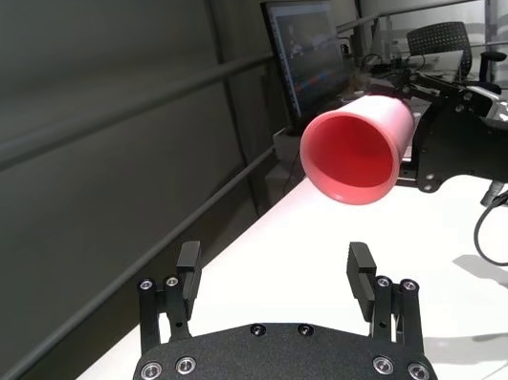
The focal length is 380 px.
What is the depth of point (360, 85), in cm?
169.8
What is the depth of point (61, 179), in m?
0.888
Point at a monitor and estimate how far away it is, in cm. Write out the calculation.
Location: (301, 30)
Edge pixels: (295, 2), (322, 104)
Span in the image = sqrt((322 - 295)^2 + (104 - 2)^2) = 106 px
True span ≈ 34.5 cm
Depth = focal length * true span / span in the image = 380 * 34.5 / 106 = 123.7 cm
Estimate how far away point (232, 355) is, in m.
0.100
